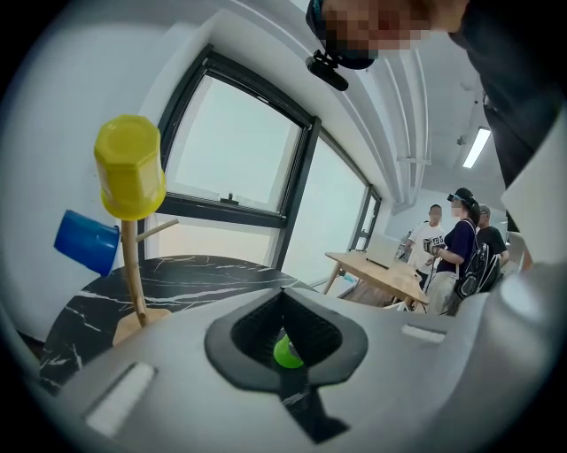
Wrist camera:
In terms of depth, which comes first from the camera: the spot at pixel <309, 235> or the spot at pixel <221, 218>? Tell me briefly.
The spot at pixel <221, 218>.

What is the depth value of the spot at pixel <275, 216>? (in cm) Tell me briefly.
About 97.5 cm.

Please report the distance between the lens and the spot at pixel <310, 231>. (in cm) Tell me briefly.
Estimated at 136.3 cm.

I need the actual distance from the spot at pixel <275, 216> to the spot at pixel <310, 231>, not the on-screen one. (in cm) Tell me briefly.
53.5 cm

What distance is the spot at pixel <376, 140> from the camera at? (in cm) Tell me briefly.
Looks like 115.4 cm.

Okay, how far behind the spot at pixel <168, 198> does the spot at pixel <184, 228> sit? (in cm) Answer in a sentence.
It's 12.8 cm farther away.

